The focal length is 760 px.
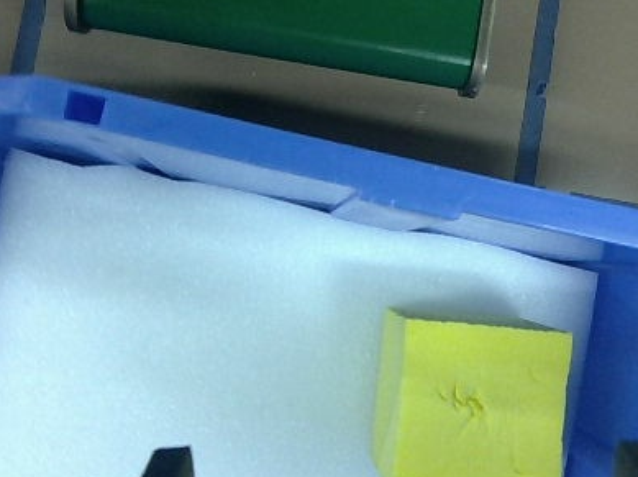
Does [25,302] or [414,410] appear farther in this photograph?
[25,302]

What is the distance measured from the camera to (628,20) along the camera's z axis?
364mm

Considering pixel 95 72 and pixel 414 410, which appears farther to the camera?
pixel 95 72

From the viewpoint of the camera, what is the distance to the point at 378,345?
1.068 feet

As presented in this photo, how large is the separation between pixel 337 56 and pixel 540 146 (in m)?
0.13

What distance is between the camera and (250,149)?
0.726ft

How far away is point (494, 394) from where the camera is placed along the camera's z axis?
0.27 metres

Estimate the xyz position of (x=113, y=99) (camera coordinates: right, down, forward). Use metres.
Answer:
(-0.059, -0.040, 0.218)

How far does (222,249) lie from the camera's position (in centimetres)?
32.4

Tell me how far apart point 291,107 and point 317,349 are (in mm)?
115

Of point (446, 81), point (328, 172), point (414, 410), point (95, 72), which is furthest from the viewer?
point (95, 72)

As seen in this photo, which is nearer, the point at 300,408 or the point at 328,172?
the point at 328,172

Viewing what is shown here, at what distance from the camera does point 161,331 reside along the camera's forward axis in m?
0.32

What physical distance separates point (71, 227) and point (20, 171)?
0.103ft

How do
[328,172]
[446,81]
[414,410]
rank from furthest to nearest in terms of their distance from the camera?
[446,81] → [414,410] → [328,172]

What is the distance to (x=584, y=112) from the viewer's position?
362 mm

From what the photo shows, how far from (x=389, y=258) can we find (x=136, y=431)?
0.420 feet

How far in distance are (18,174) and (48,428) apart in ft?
0.35

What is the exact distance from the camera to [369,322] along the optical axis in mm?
326

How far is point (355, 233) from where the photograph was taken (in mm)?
325

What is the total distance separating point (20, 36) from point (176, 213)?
0.390 ft

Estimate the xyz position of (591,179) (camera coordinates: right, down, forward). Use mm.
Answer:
(132, -29, 362)

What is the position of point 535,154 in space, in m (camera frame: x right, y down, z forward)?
(0.104, -0.040, 0.361)
